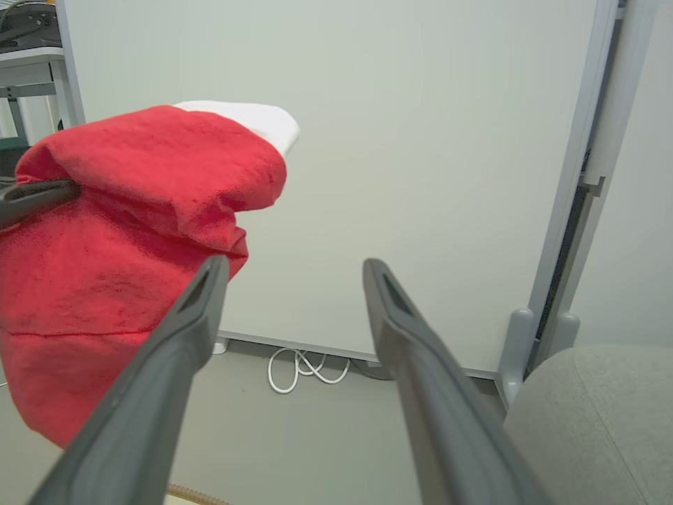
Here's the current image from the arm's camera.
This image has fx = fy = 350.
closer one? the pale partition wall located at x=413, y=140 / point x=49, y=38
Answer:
The closer one is the pale partition wall located at x=413, y=140.
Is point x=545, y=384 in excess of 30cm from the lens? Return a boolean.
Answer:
true
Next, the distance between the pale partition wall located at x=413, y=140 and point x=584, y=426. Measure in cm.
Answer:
Roughly 47.6cm.
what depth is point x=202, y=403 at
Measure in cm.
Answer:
Estimated at 74.7cm.
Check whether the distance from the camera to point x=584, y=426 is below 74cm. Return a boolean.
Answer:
true
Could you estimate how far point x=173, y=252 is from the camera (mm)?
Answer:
Roughly 145mm.
